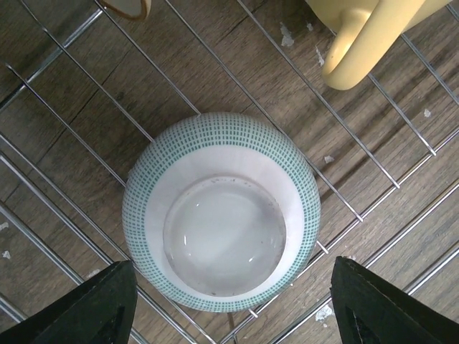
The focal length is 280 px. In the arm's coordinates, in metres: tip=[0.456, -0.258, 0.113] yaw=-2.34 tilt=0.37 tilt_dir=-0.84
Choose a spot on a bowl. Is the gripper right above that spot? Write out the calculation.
Bowl: pixel (221, 211)
Spot straight below the gripper: (233, 260)
Gap right in the image ≈ -0.005 m
Gap up in the image ≈ 0.020 m
Image right, in the arm's axes = (cos(yaw), sin(yaw)) = (cos(-2.34), sin(-2.34)) = (-0.696, -0.718)
Image up, in the arm's axes = (-sin(yaw), cos(yaw)) = (0.718, -0.696)
Move = gap right · image right + gap up · image up = -0.005 · (-0.696, -0.718) + 0.020 · (0.718, -0.696) = (0.018, -0.010) m
Target = tip + move = (0.456, -0.258) + (0.018, -0.010) = (0.474, -0.268) m
Distance to move = √(0.018² + (-0.010)²) = 0.021 m
Lined up (within 0.02 m)? 0.021 ≥ 0.02, so no
